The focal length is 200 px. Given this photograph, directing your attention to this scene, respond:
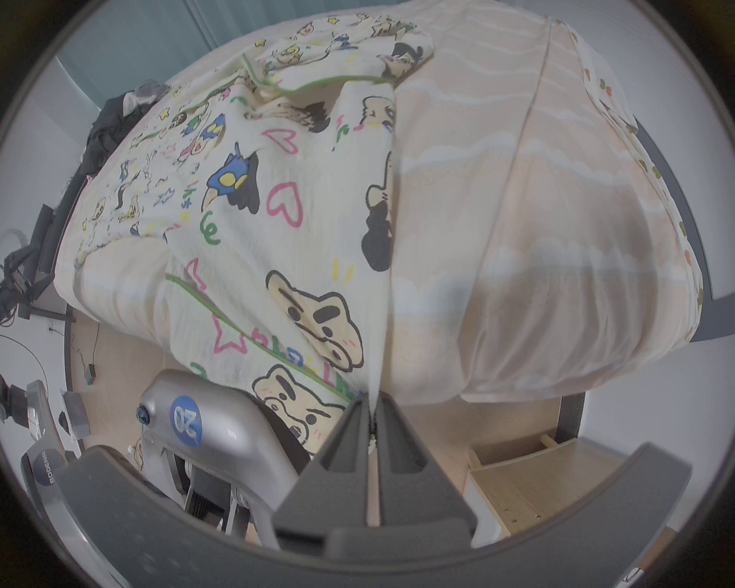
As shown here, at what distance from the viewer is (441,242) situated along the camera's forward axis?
8.6 cm

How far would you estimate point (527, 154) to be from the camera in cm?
8.6

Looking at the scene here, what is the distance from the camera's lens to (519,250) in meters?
0.08

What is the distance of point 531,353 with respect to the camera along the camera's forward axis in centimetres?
8.5

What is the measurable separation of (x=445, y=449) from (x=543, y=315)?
1.838 feet

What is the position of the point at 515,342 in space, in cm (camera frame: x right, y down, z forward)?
(7.5, 2.5, 8.5)

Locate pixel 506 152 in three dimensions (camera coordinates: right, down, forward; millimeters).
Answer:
(82, -83, 85)

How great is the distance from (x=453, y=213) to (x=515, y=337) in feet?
0.23

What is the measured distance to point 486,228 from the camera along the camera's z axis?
0.275ft

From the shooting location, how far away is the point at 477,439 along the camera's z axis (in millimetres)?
430

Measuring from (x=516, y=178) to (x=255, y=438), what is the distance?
41.0 centimetres

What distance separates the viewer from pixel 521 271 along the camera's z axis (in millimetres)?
83

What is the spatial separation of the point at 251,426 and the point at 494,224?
0.36 meters

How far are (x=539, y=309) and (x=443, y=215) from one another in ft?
0.22

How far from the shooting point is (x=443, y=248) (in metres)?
0.09

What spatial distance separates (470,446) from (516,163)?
63.8cm

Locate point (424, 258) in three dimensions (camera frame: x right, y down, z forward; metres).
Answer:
(0.026, -0.016, 0.087)

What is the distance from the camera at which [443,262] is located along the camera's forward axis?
3.38 inches
